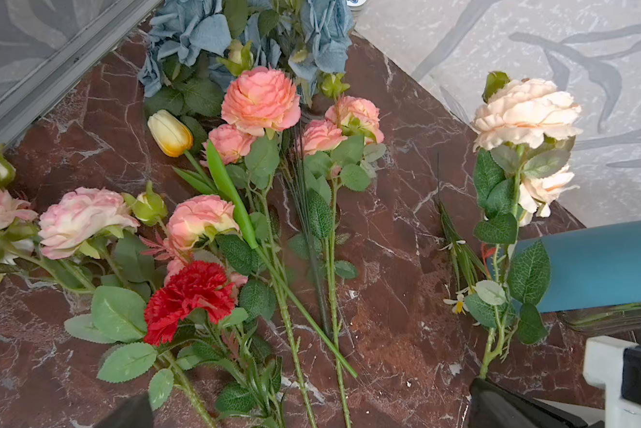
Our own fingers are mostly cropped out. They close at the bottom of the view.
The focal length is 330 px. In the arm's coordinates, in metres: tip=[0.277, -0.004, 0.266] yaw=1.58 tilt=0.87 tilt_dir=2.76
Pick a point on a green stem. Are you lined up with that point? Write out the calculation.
Green stem: pixel (182, 380)
Where the gripper would land if lowered straight down: (212, 365)
Error right in the image: about -0.021 m
Error up in the image: about -0.013 m
Image right, in the arm's axes = (cos(yaw), sin(yaw)) = (cos(1.58), sin(1.58)) = (-0.009, 1.000)
Image up, in the arm's axes = (-sin(yaw), cos(yaw)) = (-1.000, -0.009)
Move = error right * image right + error up * image up = -0.021 * (-0.009, 1.000) + (-0.013) * (-1.000, -0.009) = (0.013, -0.021) m
New position = tip + move = (0.277, -0.004) + (0.013, -0.021) = (0.290, -0.025) m
Length of the move = sqrt(0.013^2 + (-0.021)^2) = 0.025 m
Lined up (within 0.02 m)? 0.025 >= 0.02, so no
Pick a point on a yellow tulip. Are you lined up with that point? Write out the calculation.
Yellow tulip: pixel (173, 136)
Where the gripper would land if lowered straight down: (212, 365)
Error right in the image: about -0.053 m
Error up in the image: about 0.197 m
Image right, in the arm's axes = (cos(yaw), sin(yaw)) = (cos(1.58), sin(1.58)) = (-0.009, 1.000)
Image up, in the arm's axes = (-sin(yaw), cos(yaw)) = (-1.000, -0.009)
Move = error right * image right + error up * image up = -0.053 * (-0.009, 1.000) + 0.197 * (-1.000, -0.009) = (-0.197, -0.055) m
New position = tip + move = (0.277, -0.004) + (-0.197, -0.055) = (0.080, -0.059) m
Length of the move = sqrt((-0.197)^2 + (-0.055)^2) = 0.205 m
Lined up (within 0.02 m)? 0.205 >= 0.02, so no
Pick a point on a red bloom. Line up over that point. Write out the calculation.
Red bloom: pixel (195, 287)
Where the gripper would land if lowered straight down: (212, 365)
Error right in the image: about -0.023 m
Error up in the image: about 0.053 m
Image right, in the arm's axes = (cos(yaw), sin(yaw)) = (cos(1.58), sin(1.58)) = (-0.009, 1.000)
Image up, in the arm's axes = (-sin(yaw), cos(yaw)) = (-1.000, -0.009)
Move = error right * image right + error up * image up = -0.023 * (-0.009, 1.000) + 0.053 * (-1.000, -0.009) = (-0.053, -0.023) m
New position = tip + move = (0.277, -0.004) + (-0.053, -0.023) = (0.224, -0.027) m
Length of the move = sqrt((-0.053)^2 + (-0.023)^2) = 0.058 m
Already lined up (within 0.02 m)? 0.058 >= 0.02, so no
